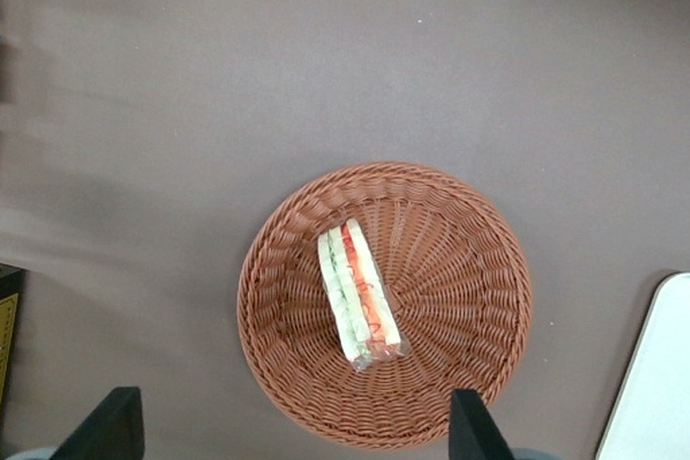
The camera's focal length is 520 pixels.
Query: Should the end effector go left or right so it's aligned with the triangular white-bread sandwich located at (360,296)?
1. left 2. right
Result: 2.
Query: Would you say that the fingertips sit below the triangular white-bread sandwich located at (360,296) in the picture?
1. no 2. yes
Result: 2.
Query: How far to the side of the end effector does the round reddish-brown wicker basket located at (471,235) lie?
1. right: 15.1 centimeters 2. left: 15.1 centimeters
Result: 1.
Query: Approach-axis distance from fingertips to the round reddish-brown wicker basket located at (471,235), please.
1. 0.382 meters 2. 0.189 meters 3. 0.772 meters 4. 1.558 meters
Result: 1.
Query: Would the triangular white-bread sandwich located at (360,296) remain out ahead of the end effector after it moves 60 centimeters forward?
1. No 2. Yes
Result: 1.
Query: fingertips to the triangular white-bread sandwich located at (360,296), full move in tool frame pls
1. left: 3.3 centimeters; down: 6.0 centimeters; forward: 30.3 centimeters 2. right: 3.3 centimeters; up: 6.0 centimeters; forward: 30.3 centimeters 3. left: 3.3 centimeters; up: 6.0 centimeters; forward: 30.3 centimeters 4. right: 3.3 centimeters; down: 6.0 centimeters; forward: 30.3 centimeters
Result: 4.
